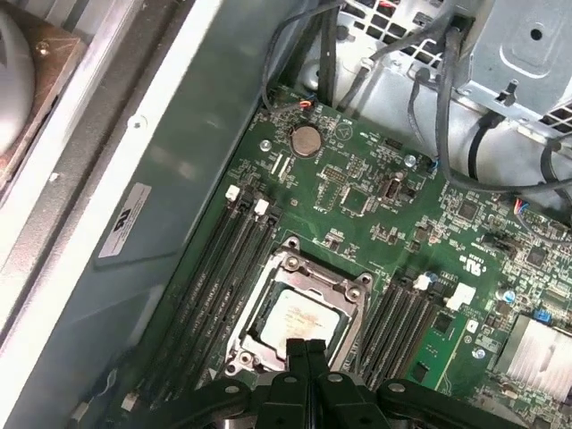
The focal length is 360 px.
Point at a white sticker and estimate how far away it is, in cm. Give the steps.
Location: (126, 219)
Opposite edges: (107, 256), (143, 184)
Size in pixels = sqrt((143 - 107)**2 + (256 - 184)**2) = 80 px
Actual size ~ 3.0 cm
Distance = focal length * actual size / size in pixels = 360 * 3.0 / 80 = 13.5 cm
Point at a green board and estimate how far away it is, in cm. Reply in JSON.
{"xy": [328, 192], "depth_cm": 24.5}
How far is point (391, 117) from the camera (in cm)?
26.1
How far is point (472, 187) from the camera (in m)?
0.238
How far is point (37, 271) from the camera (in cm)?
9.2
